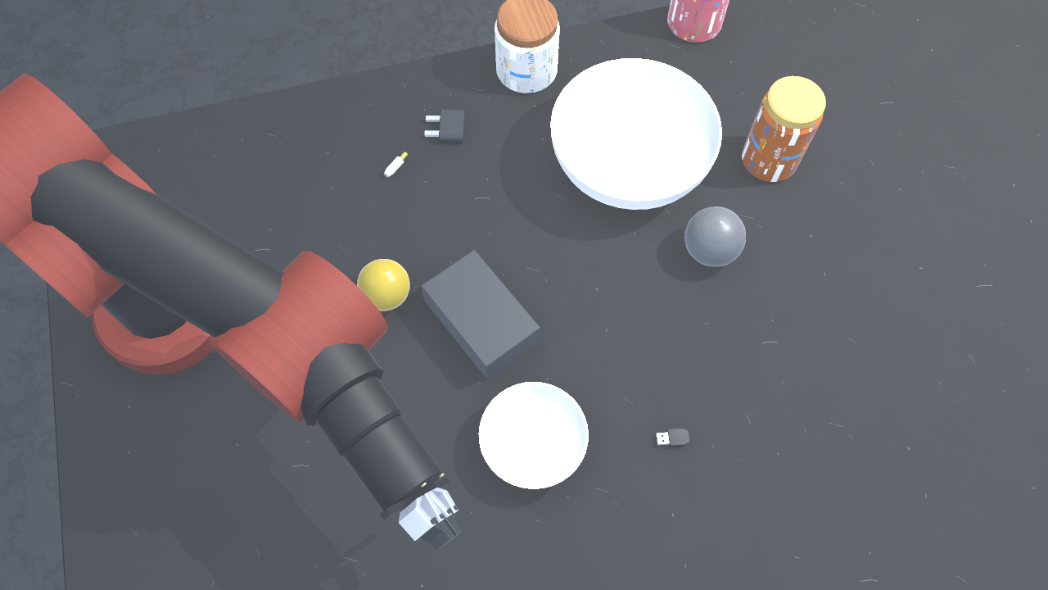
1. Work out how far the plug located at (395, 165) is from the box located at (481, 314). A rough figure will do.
About 9 in
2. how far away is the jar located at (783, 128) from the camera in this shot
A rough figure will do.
About 38 in
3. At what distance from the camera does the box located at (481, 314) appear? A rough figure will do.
About 37 in
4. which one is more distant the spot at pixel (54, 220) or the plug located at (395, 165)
The plug located at (395, 165)
